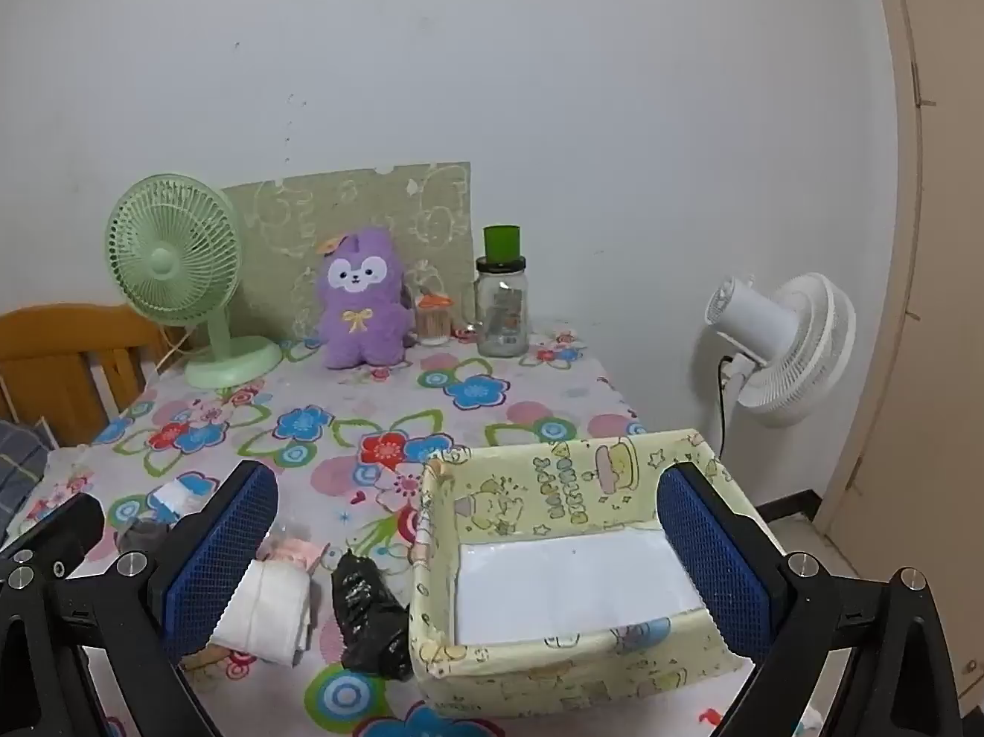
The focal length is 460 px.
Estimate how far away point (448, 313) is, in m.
0.731
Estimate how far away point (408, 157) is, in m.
0.707
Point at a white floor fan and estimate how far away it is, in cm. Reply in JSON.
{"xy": [794, 340], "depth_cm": 63.0}
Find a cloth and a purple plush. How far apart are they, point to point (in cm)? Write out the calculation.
Cloth: at (347, 441), depth ≈ 49.4 cm
Purple plush: at (364, 323), depth ≈ 65.6 cm
Offset across the image ≈ 13.6 cm
Depth offset = 65.6 − 49.4 = 16.2 cm
Straight-line distance = √(offset across the image² + depth offset²) = √(13.6² + 16.2²) = 21.2 cm
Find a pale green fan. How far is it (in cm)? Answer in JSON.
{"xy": [173, 239], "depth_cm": 50.0}
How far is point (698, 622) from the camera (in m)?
0.160
